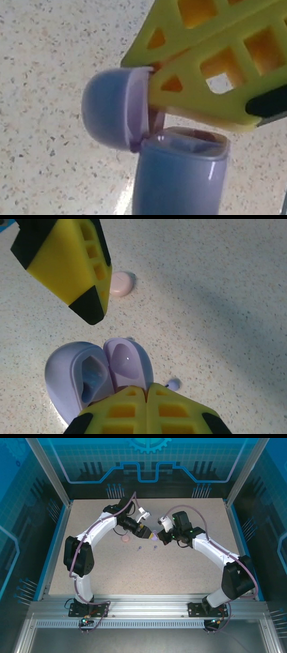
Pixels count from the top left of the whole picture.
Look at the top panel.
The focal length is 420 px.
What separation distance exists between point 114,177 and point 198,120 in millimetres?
200

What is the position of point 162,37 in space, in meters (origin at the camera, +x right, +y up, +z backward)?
(0.005, 0.020, -0.115)

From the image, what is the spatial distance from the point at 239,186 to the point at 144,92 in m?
0.291

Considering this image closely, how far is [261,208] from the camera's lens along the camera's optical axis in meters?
0.384

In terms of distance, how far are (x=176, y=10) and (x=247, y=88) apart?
0.029 m

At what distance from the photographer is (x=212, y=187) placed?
0.298 ft

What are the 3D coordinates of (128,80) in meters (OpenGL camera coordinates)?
(-0.003, 0.006, -0.097)

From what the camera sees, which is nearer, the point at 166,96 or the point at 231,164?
the point at 166,96

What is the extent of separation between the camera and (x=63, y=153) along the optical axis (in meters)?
0.286

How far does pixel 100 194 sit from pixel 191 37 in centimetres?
20.8

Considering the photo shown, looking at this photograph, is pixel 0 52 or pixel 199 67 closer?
pixel 199 67

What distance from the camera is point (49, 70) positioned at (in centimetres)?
29.1

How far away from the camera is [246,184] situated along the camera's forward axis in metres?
0.380

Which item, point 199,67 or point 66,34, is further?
point 66,34

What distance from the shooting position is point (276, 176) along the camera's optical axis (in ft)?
1.332

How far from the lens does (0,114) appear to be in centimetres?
26.7

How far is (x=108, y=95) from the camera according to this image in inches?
3.75
